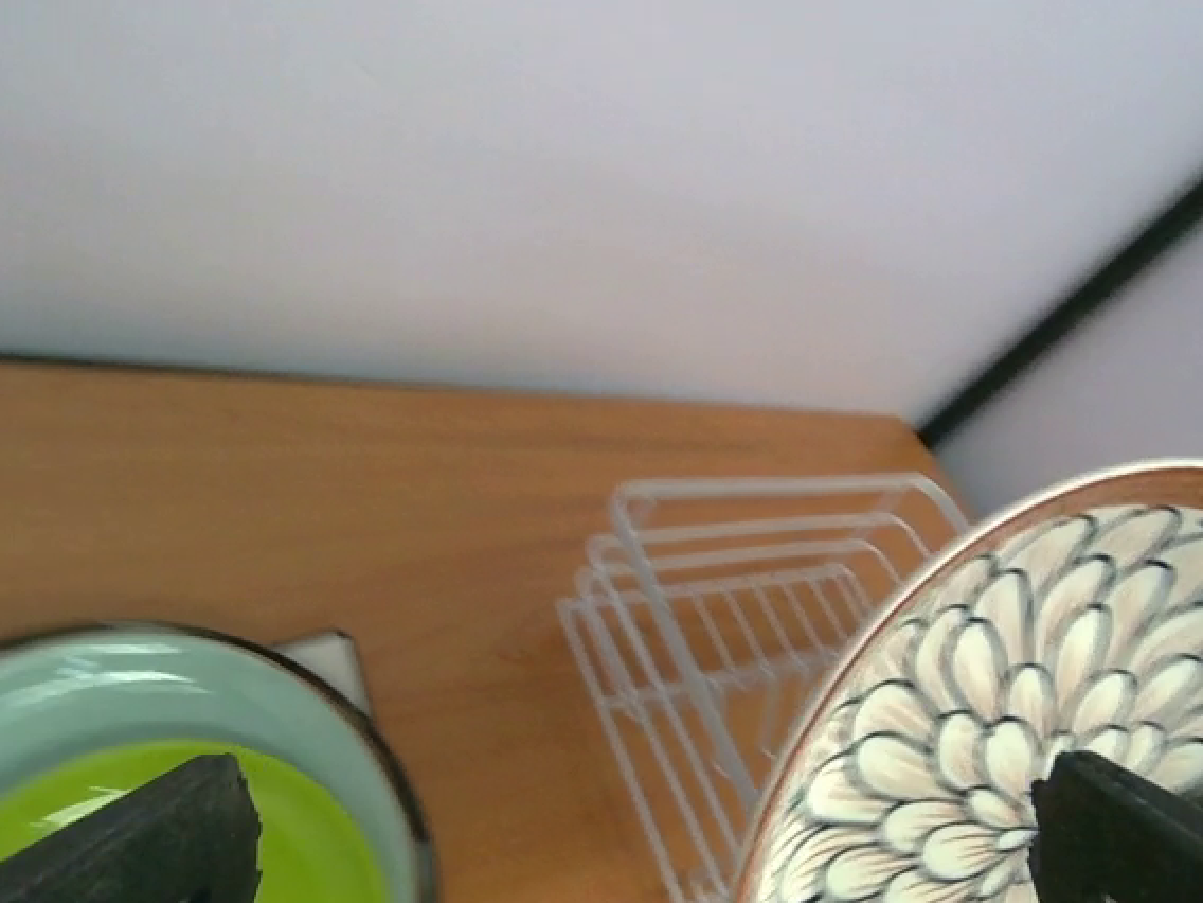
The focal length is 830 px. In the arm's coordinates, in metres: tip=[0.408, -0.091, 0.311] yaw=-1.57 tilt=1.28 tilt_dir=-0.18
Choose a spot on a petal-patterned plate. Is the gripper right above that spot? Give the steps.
Petal-patterned plate: pixel (1123, 617)
Going straight down, the gripper lands: below the image
Error right in the image ≈ 0.150 m
Error up in the image ≈ 0.090 m
Image right, in the arm's axes = (cos(yaw), sin(yaw)) = (cos(-1.57), sin(-1.57)) = (0.001, -1.000)
Image up, in the arm's axes = (-sin(yaw), cos(yaw)) = (1.000, 0.001)
Move = error right × image right + error up × image up = 0.150 × (0.001, -1.000) + 0.090 × (1.000, 0.001) = (0.090, -0.150) m
New position = tip + move = (0.408, -0.091) + (0.090, -0.150) = (0.498, -0.241) m
Length of the move = √(0.090² + (-0.150)²) = 0.175 m
Lined up (within 0.02 m)? 0.175 ≥ 0.02, so no
